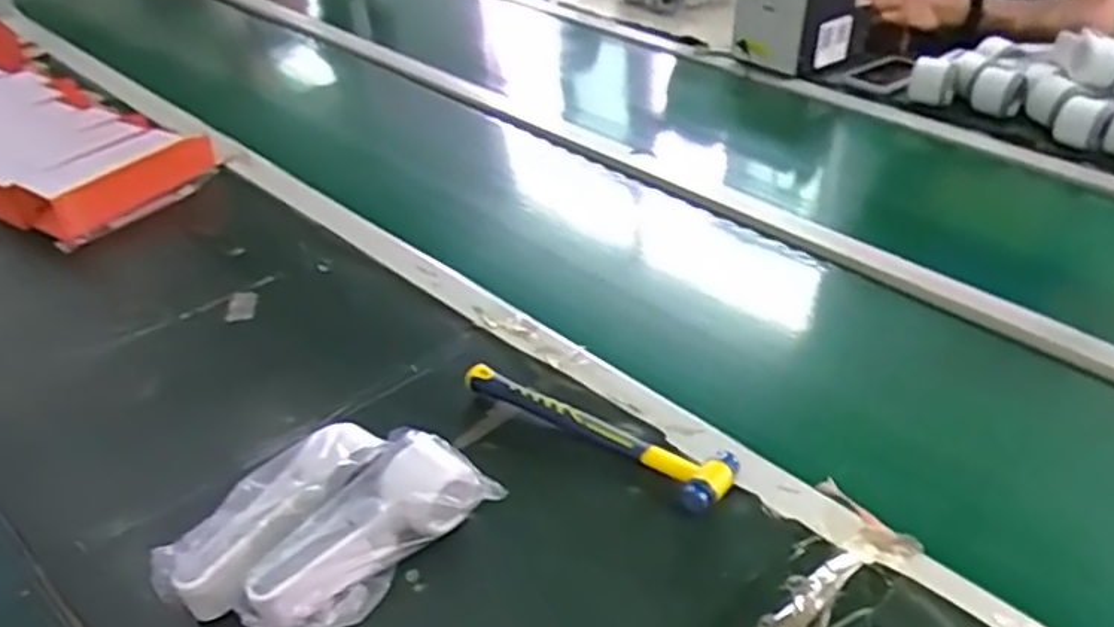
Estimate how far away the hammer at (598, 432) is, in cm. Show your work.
Opposite edges: (466, 385), (733, 484)
Actual size parallel to the image plane: about 23.2 cm
Size in the image = sqrt((733 - 466)^2 + (484 - 385)^2) = 285 px
Focal length: about 850 px
Depth = focal length * actual size / size in the image = 850 * 23.2 / 285 = 69.2 cm
